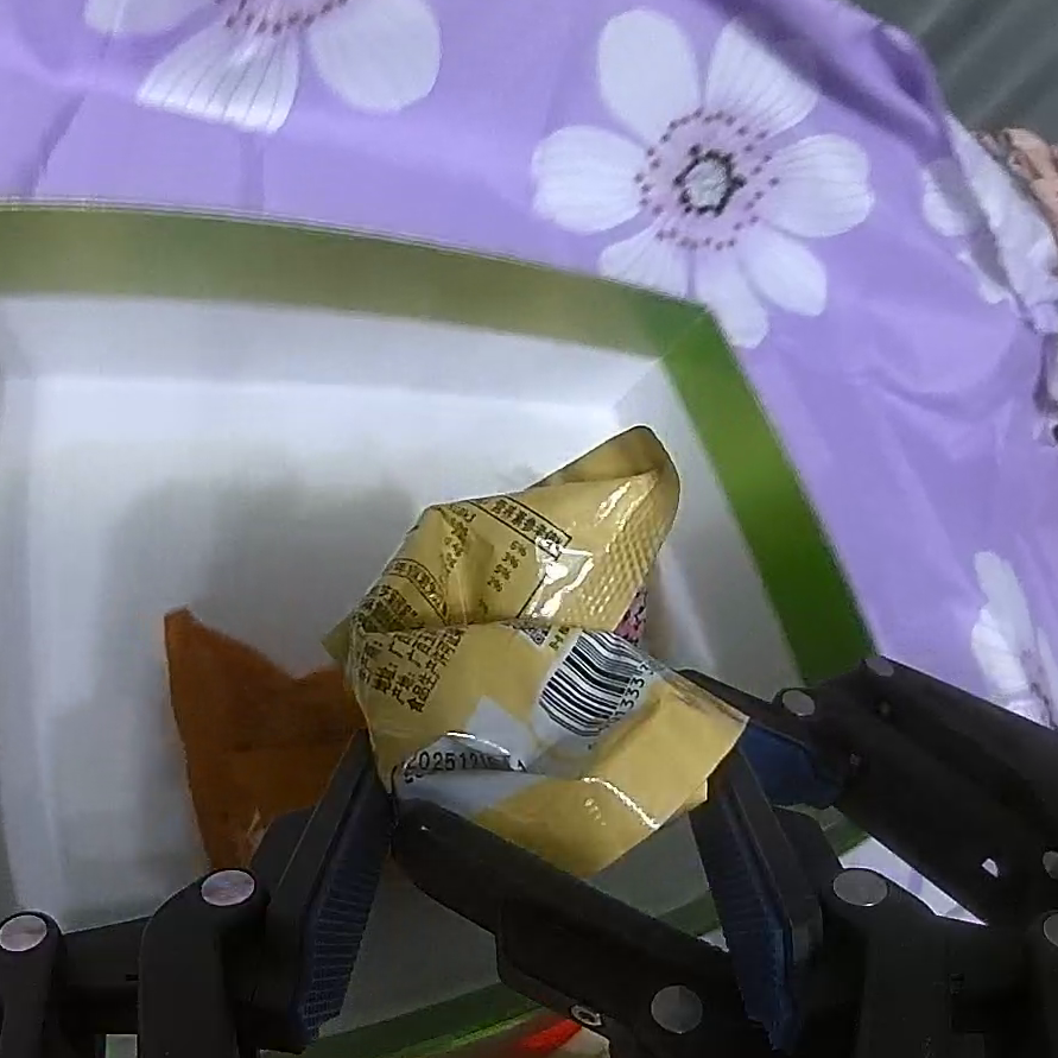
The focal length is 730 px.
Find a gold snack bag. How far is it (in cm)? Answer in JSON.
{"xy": [496, 688], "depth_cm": 10.1}
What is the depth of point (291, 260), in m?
0.18
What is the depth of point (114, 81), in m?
0.27
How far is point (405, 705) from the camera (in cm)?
9.9
